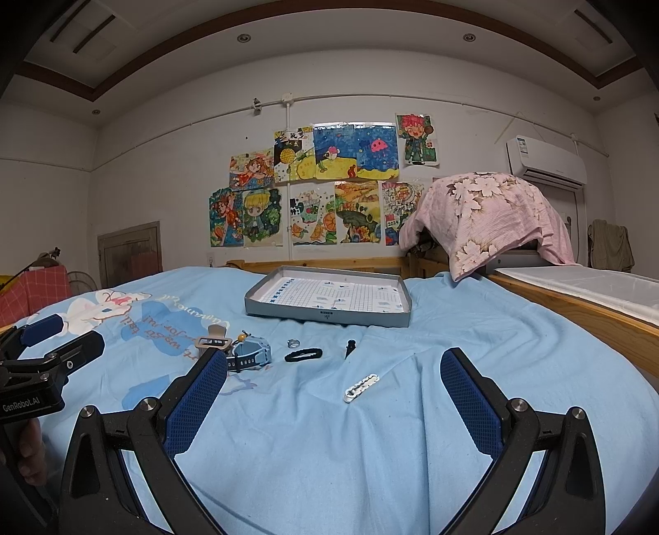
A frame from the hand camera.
[INFO] spatial distance the spot at pixel x=481, y=120 to the white hair clip @ x=361, y=387 (metres): 1.8
[INFO] spatial distance the spot at pixel x=218, y=85 to the spot at pixel x=457, y=131 (metres): 1.7
[INFO] spatial distance the spot at pixel x=386, y=260 to the spot at pixel x=389, y=92 (metres): 1.1
[INFO] spatial distance the spot at pixel x=161, y=268 to the spot at pixel x=452, y=168 (metres): 2.1
[INFO] the spot at pixel x=457, y=131/the white hair clip @ x=361, y=387 farther from lens: spot at pixel x=457, y=131
